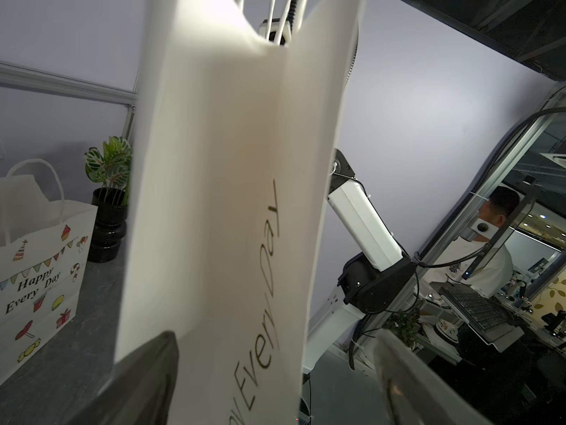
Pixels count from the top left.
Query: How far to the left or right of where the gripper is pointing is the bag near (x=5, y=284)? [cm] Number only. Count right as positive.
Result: -36.0
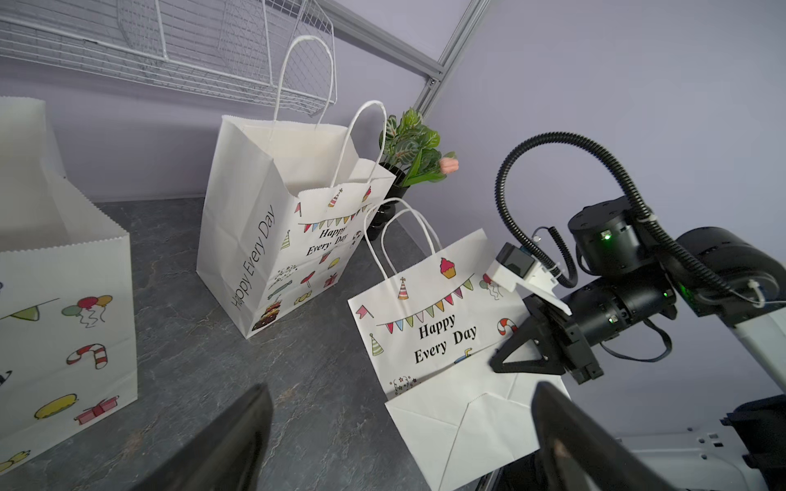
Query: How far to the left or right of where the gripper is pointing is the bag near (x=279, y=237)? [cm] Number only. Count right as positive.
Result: -13.8
